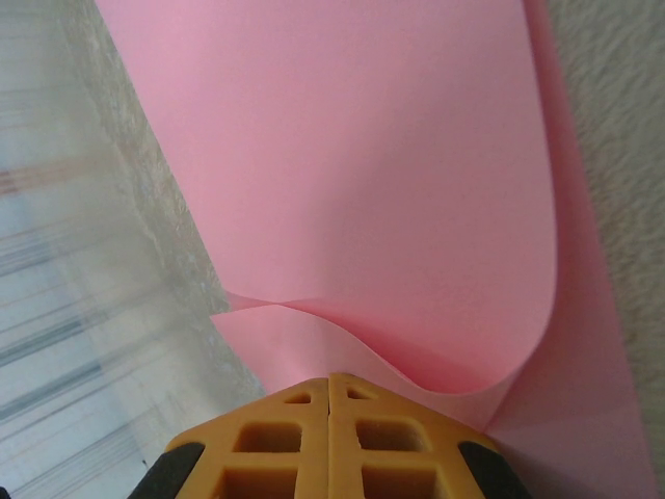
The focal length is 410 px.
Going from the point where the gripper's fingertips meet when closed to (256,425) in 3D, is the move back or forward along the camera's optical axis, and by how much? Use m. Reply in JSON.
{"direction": "back", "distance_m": 0.022}

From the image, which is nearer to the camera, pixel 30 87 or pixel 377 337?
pixel 377 337

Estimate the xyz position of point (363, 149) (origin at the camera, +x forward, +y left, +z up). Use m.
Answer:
(0.064, -0.005, 0.015)

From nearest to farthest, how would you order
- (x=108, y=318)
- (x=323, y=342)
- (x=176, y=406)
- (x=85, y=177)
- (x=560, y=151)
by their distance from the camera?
(x=560, y=151)
(x=323, y=342)
(x=85, y=177)
(x=176, y=406)
(x=108, y=318)

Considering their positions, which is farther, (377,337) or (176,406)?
(176,406)

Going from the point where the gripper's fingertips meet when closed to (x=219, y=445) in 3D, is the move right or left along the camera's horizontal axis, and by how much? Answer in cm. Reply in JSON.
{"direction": "left", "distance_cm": 1.8}

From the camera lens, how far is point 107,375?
0.584 metres

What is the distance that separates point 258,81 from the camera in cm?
7.6

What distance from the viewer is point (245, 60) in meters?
0.076

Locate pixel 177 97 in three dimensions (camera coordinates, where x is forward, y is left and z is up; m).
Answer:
(0.101, 0.038, 0.037)

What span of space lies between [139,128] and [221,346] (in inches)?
3.03

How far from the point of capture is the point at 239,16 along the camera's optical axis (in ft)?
0.234

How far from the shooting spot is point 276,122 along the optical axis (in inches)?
3.04

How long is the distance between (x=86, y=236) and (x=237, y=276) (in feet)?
0.678

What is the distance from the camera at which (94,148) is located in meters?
0.175

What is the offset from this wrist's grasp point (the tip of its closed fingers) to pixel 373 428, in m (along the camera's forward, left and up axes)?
(-0.022, -0.007, 0.002)

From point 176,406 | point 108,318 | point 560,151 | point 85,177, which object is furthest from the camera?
point 108,318

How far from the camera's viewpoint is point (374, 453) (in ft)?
0.200

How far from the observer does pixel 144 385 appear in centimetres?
32.1

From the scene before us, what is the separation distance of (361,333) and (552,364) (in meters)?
0.037

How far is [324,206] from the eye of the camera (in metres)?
0.076

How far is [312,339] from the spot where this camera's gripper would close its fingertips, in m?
0.013

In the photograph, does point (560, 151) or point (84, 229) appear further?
point (84, 229)

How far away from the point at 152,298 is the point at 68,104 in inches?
3.73

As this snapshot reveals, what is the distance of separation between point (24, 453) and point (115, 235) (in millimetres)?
556

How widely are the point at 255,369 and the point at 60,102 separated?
15.8 cm

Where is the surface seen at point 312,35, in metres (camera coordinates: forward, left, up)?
(0.062, 0.003, 0.032)
